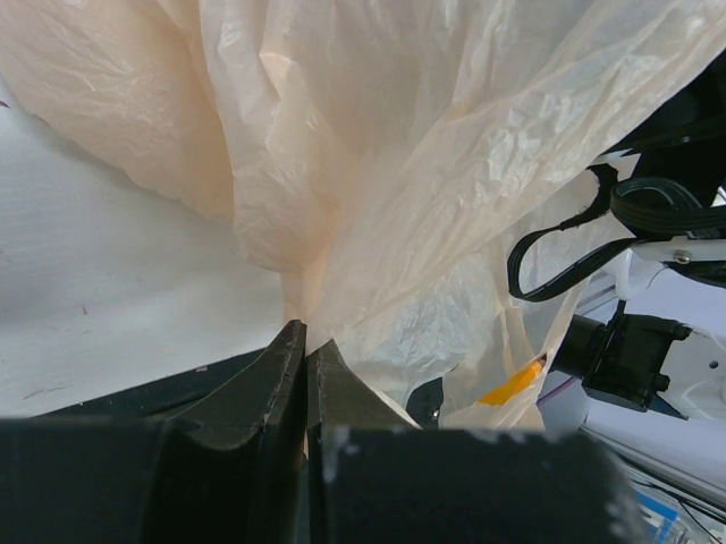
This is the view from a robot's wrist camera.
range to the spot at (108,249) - 19.5 cm.
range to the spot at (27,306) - 17.7 cm.
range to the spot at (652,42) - 14.6 cm.
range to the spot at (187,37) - 18.1 cm.
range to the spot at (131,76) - 17.7 cm.
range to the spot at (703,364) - 40.6 cm.
